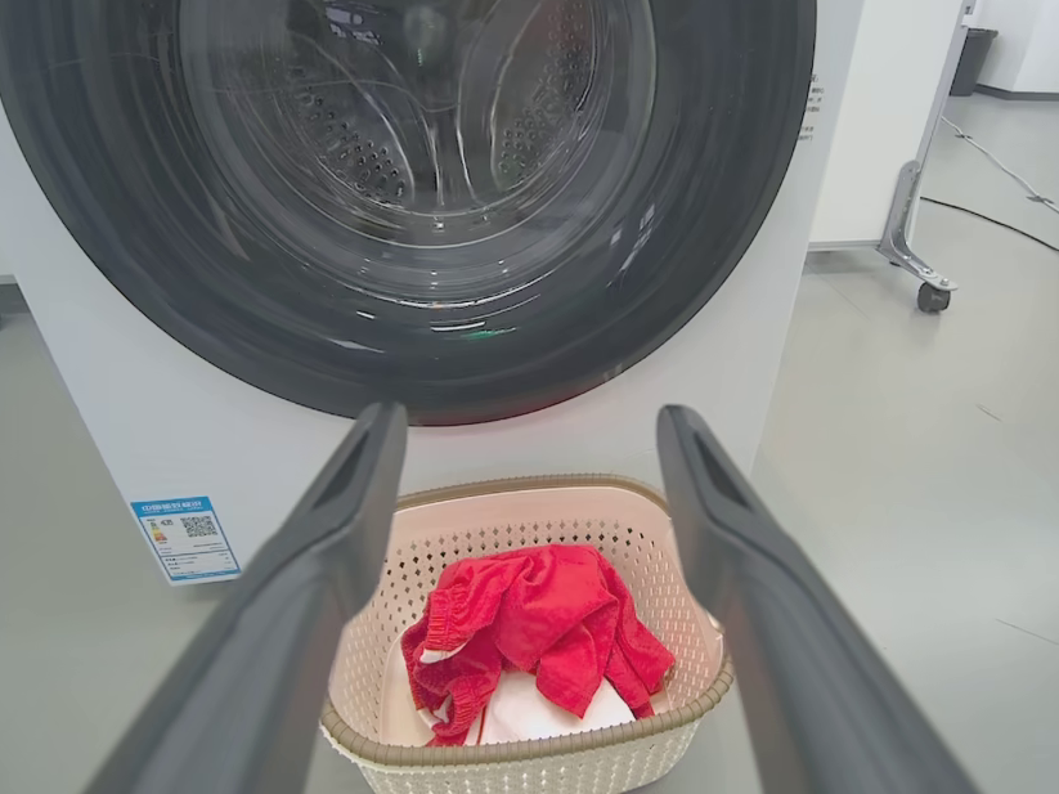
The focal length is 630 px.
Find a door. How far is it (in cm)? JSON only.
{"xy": [400, 126], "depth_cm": 44.3}
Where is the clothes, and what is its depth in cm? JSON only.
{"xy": [529, 640], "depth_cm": 46.0}
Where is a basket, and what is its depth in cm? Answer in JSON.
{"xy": [516, 756], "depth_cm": 36.2}
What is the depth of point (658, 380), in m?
0.55
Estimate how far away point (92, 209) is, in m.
0.37
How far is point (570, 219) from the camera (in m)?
0.48
